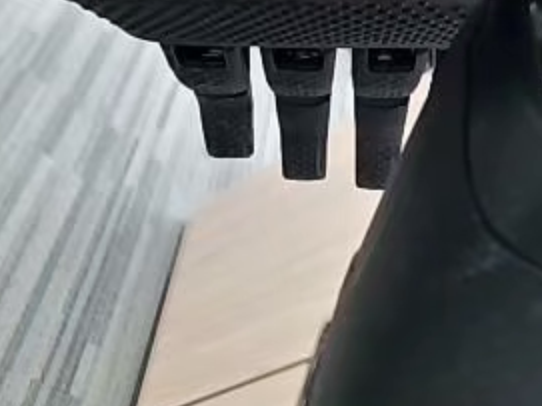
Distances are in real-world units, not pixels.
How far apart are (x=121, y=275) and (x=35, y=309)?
14.5 centimetres

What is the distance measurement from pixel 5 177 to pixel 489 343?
95.8 cm

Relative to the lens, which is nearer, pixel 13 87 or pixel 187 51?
pixel 187 51

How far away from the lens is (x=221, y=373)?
82.9 cm

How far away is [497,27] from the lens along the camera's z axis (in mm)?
58

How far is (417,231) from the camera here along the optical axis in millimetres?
65

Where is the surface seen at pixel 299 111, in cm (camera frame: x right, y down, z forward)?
(0.8, -2.5, 16.4)

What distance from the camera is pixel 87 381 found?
0.91m

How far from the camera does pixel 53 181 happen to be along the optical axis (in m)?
0.98

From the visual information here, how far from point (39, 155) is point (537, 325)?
1002mm

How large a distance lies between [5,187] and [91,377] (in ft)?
0.97

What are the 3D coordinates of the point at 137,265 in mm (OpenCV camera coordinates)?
(-213, 98, 1035)

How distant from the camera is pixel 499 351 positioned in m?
0.06

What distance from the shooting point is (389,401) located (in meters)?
0.07

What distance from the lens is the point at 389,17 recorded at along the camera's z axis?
3.00 inches

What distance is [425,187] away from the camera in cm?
6.4

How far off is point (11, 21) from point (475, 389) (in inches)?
43.76

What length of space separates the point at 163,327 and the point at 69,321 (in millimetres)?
137

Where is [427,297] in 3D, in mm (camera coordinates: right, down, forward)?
(17, 10, 66)
